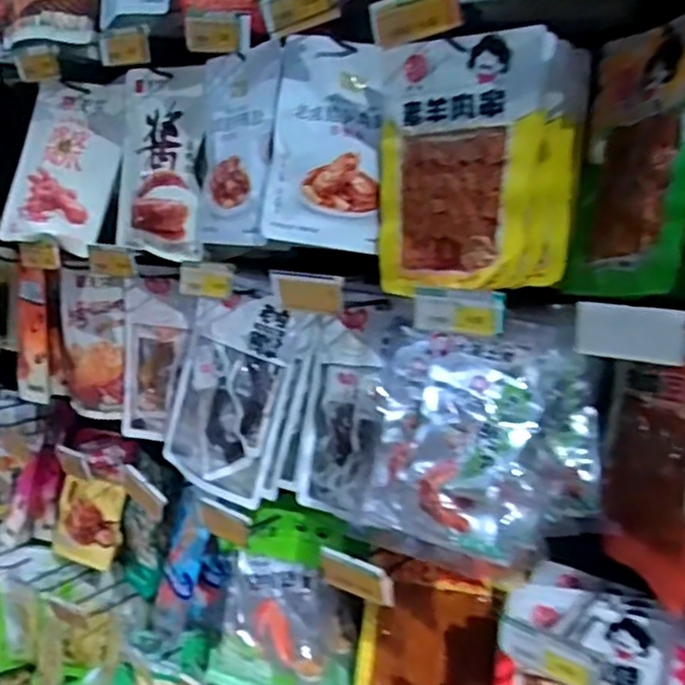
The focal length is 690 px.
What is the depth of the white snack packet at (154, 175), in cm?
93.7
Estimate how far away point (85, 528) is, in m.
1.22
